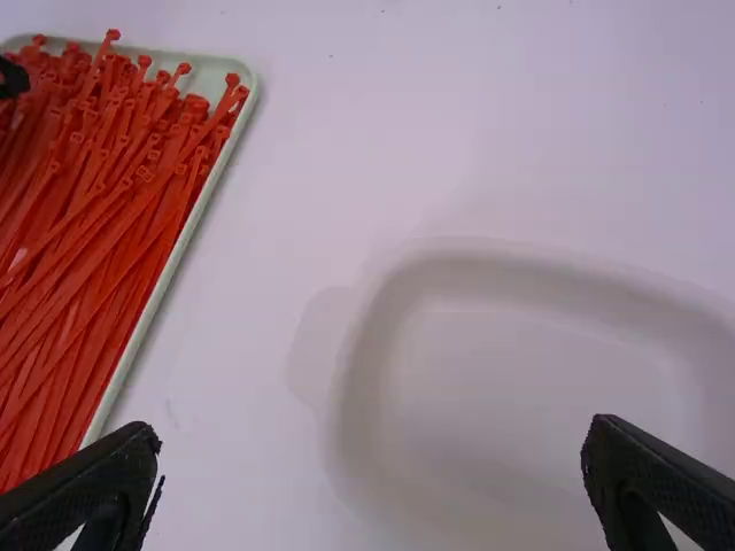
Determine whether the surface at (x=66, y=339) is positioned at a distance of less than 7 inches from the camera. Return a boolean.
False
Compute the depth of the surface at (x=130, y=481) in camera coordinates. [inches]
The camera is 3.3 inches from the surface at (x=130, y=481).
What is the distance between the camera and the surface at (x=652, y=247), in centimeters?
Its depth is about 25.5 centimeters.
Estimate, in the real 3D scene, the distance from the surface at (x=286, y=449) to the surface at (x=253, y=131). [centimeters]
About 22.3 centimeters apart.
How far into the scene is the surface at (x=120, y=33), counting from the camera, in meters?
The surface at (x=120, y=33) sits about 0.377 meters away.
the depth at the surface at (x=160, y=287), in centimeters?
About 28.2 centimeters.
